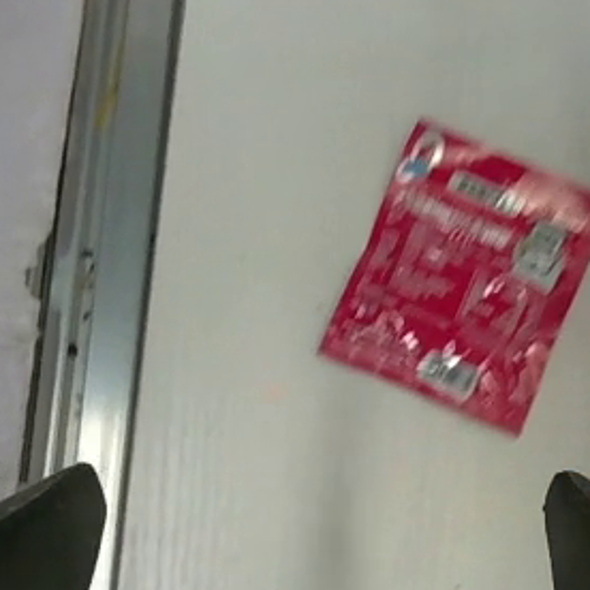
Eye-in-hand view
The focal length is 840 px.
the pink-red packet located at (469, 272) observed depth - 13.5 in
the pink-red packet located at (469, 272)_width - 3.5 in
